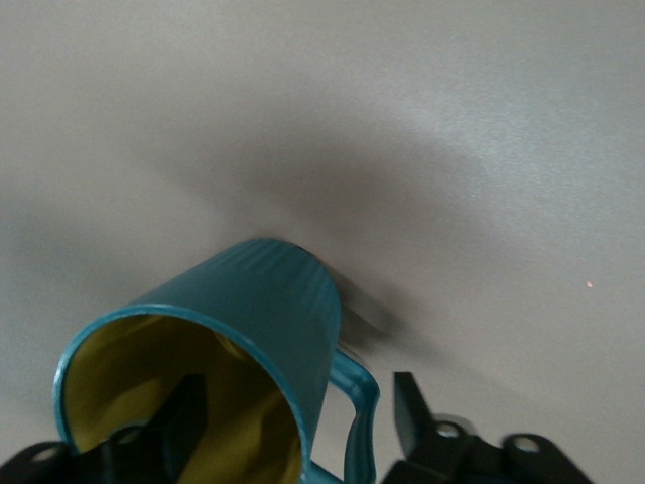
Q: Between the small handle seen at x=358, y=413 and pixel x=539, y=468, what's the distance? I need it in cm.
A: ~11.6 centimetres.
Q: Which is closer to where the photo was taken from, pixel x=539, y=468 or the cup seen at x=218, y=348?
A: Pixel x=539, y=468.
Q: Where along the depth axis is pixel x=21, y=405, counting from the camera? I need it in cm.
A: ~25.1 centimetres.
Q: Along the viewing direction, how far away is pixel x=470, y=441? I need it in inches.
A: ~4.2 inches.
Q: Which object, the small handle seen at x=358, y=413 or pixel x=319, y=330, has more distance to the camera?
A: The small handle seen at x=358, y=413.
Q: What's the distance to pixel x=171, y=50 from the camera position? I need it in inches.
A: ~7.3 inches.
